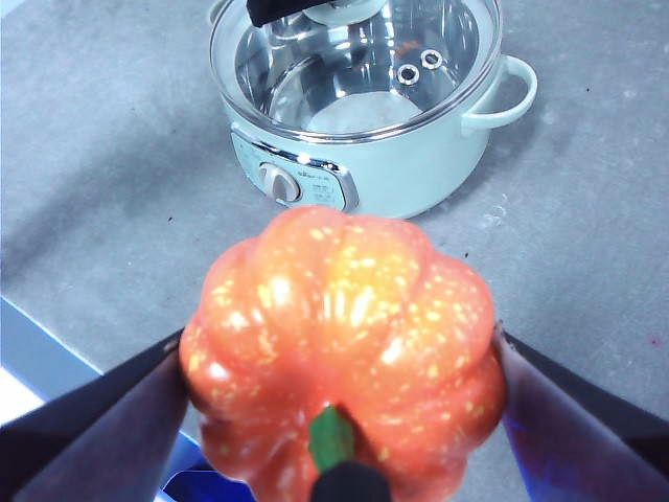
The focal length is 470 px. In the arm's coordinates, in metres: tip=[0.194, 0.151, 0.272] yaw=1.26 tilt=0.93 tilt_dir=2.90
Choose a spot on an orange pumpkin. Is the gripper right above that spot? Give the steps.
Orange pumpkin: at (338, 309)
Spot straight below the gripper: (342, 340)
Offset right in the picture ≈ 0.003 m
Offset up in the picture ≈ -0.012 m, after correcting for the viewing angle (in raw pixels, the point is above the landing spot)
Picture right, in the arm's axes = (cos(yaw), sin(yaw)) = (cos(1.26), sin(1.26)) = (0.306, 0.952)
Picture up, in the arm's axes = (-sin(yaw), cos(yaw)) = (-0.952, 0.306)
Move = offset right × picture right + offset up × picture up = 0.003 × (0.306, 0.952) + (-0.012) × (-0.952, 0.306) = (0.012, -0.001) m
Goal = tip + move = (0.194, 0.151) + (0.012, -0.001) = (0.206, 0.150) m
Distance to move = √(0.012² + (-0.001)²) = 0.012 m
Lined up (within 0.02 m)? 0.012 < 0.02, so yes
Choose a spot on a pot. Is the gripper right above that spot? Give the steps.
Pot: at (359, 99)
Spot straight below the gripper: (342, 340)
Offset right in the picture ≈ -0.004 m
Offset up in the picture ≈ 0.360 m
Picture right, in the arm's axes = (cos(yaw), sin(yaw)) = (cos(1.26), sin(1.26)) = (0.306, 0.952)
Picture up, in the arm's axes = (-sin(yaw), cos(yaw)) = (-0.952, 0.306)
Move = offset right × picture right + offset up × picture up = -0.004 × (0.306, 0.952) + 0.360 × (-0.952, 0.306) = (-0.344, 0.106) m
Goal = tip + move = (0.194, 0.151) + (-0.344, 0.106) = (-0.150, 0.257) m
Distance to move = √((-0.344)² + 0.106²) = 0.360 m
Lined up (within 0.02 m)? 0.360 ≥ 0.02, so no
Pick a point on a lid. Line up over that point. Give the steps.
Lid: at (342, 70)
Spot straight below the gripper: (342, 340)
Offset right in the picture ≈ -0.020 m
Offset up in the picture ≈ 0.379 m
Picture right, in the arm's axes = (cos(yaw), sin(yaw)) = (cos(1.26), sin(1.26)) = (0.306, 0.952)
Picture up, in the arm's axes = (-sin(yaw), cos(yaw)) = (-0.952, 0.306)
Move = offset right × picture right + offset up × picture up = -0.020 × (0.306, 0.952) + 0.379 × (-0.952, 0.306) = (-0.367, 0.097) m
Goal = tip + move = (0.194, 0.151) + (-0.367, 0.097) = (-0.173, 0.248) m
Distance to move = √((-0.367)² + 0.097²) = 0.380 m
Lined up to begin with (within 0.02 m)? 0.380 ≥ 0.02, so no
